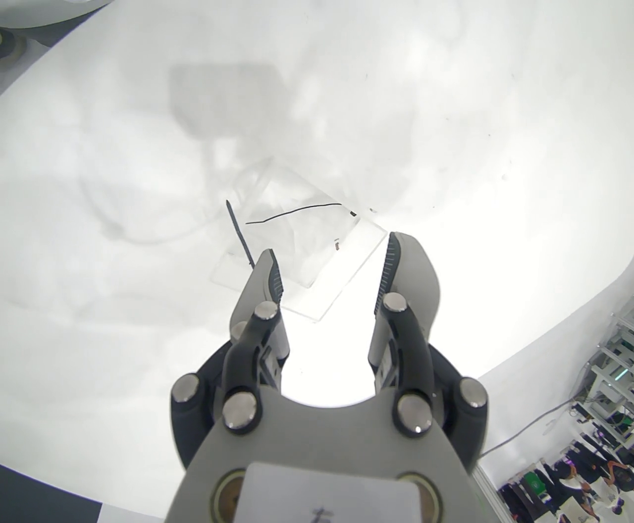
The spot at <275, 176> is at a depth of 17.6 centimeters.
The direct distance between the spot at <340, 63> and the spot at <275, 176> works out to 8.6 centimeters.
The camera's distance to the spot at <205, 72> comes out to 13.6 centimeters.
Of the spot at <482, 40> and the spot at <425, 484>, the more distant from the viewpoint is the spot at <482, 40>.
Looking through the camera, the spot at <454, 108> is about 19.1 centimeters away.
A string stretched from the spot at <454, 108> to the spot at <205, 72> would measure 18.6 centimeters.
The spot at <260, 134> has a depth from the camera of 16.1 centimeters.
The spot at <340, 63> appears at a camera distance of 15.4 centimeters.
